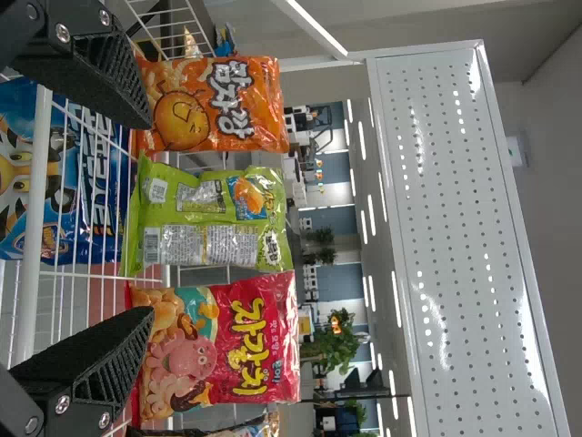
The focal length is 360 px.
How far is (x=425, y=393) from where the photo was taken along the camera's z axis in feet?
1.484

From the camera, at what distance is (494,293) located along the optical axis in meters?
0.471

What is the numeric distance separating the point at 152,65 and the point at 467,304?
548 mm

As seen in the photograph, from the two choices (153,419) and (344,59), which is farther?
(344,59)

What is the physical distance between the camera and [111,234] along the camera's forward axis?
49.3cm

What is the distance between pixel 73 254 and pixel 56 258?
1.9 centimetres

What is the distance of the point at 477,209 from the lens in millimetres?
497

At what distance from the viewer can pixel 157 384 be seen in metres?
0.407

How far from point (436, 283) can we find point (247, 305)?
0.252 meters

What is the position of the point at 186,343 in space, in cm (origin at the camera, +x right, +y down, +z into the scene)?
(-12.8, 15.1, 42.3)

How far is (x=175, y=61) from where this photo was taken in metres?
0.517

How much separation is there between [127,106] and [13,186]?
1.380ft

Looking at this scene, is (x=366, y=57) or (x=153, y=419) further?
(x=366, y=57)

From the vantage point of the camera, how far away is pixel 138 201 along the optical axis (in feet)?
1.535

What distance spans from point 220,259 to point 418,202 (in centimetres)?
28.6

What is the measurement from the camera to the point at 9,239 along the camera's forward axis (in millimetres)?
439

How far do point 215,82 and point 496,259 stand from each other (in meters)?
0.458

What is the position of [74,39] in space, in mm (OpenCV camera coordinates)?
(-64, -52, 103)

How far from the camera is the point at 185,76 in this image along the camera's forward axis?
505mm

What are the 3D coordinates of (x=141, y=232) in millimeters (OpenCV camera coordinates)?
(-197, 21, 460)
